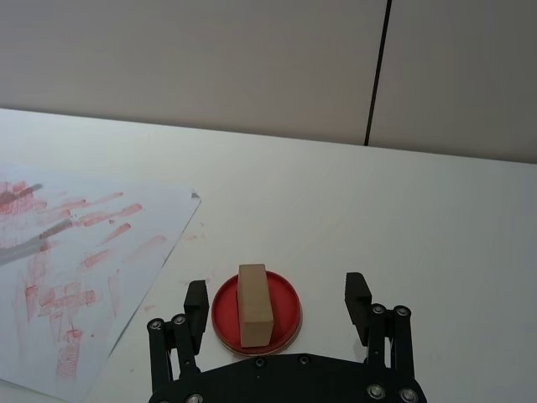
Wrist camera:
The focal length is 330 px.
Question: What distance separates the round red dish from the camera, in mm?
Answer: About 243 millimeters.

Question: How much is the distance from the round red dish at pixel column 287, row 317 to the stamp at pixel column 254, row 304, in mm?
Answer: About 42 millimeters.

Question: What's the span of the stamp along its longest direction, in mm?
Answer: About 55 millimeters.

